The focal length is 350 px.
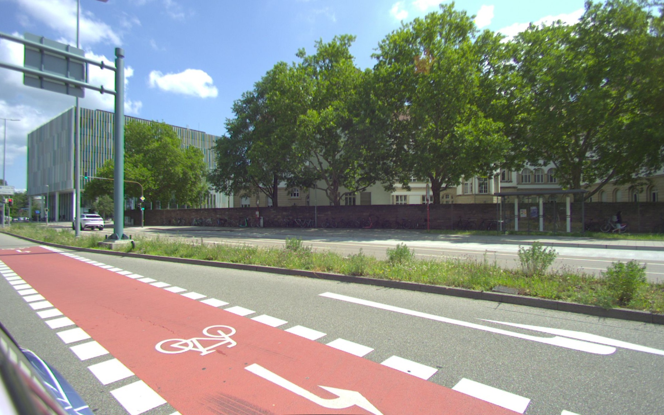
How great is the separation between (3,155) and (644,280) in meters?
53.7

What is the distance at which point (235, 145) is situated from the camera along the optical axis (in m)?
35.3

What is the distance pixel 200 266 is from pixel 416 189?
5342cm

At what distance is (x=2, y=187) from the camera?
127ft

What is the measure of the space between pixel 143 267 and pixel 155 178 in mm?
50883

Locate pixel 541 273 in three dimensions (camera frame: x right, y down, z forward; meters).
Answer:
(3.87, 1.17, 6.23)

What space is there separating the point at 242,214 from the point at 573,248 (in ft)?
107

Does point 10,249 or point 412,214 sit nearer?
point 10,249

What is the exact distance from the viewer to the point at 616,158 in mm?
27163

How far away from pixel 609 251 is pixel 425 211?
16.8 metres

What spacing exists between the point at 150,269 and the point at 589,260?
13.3m

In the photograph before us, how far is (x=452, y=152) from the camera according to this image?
25.6 metres

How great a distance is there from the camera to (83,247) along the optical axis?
13.6 meters

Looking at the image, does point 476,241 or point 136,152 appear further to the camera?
point 136,152

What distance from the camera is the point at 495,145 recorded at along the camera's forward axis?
21.9m

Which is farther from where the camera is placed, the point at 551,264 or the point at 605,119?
the point at 605,119

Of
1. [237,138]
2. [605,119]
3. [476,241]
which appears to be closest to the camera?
[476,241]

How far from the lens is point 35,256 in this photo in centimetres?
1213

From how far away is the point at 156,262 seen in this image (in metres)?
10.0

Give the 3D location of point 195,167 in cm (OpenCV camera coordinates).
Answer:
(-2018, -581, 5302)

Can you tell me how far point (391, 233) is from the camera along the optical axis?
26.0m

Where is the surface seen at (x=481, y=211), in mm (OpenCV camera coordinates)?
(12919, 415, 28908)

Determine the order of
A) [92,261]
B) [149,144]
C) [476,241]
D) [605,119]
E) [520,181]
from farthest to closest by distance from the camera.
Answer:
1. [520,181]
2. [149,144]
3. [605,119]
4. [476,241]
5. [92,261]
